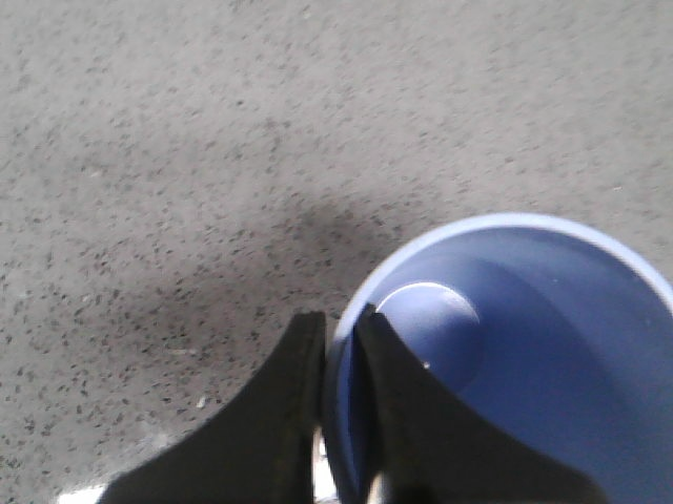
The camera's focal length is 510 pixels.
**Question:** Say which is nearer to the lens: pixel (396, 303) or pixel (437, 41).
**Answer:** Pixel (396, 303)

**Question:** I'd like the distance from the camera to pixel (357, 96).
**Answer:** 0.262 m

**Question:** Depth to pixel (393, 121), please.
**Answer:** 0.264 m

